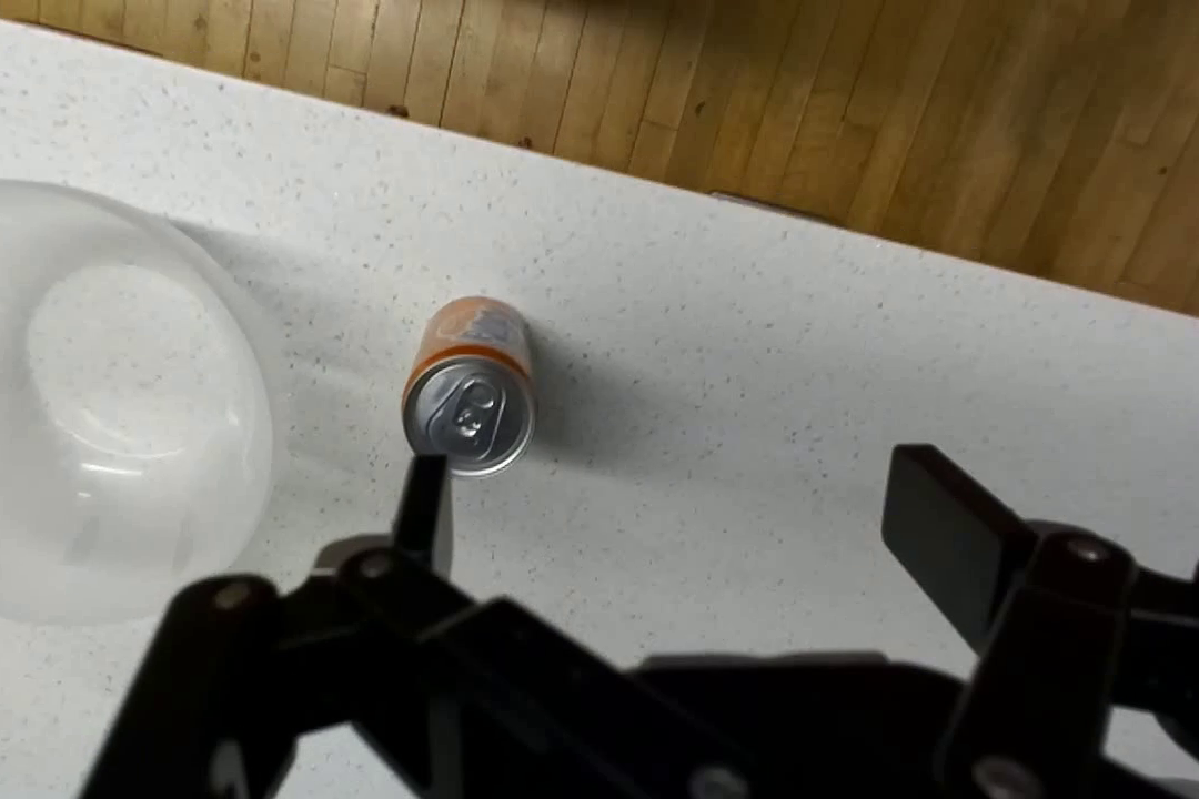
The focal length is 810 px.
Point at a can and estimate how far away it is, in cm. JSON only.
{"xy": [467, 397], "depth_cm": 32.1}
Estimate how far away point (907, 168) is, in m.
1.238
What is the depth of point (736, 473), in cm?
45.0
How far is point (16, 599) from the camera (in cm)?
37.8
